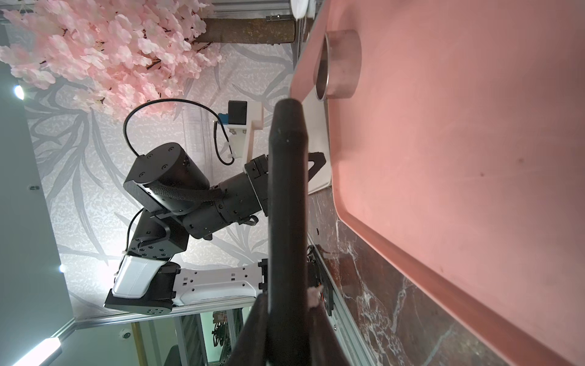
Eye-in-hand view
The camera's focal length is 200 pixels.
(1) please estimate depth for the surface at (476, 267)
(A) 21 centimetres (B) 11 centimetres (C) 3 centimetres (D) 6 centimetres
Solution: B
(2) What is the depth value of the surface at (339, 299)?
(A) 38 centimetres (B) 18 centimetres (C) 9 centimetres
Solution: A
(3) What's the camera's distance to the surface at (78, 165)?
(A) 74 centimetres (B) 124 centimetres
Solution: A
